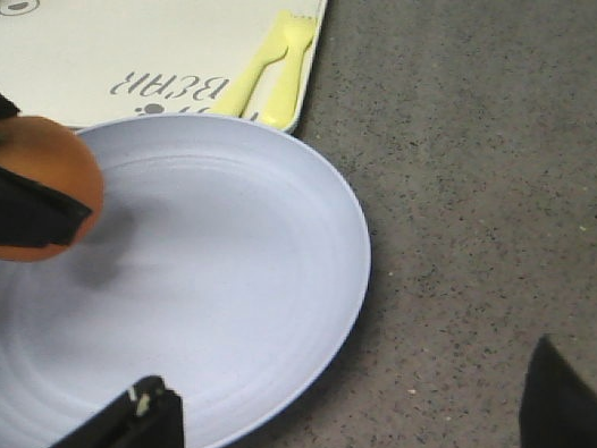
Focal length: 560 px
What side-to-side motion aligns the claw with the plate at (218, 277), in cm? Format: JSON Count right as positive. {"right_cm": -7.0}
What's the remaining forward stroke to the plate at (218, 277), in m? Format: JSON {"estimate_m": 0.188}
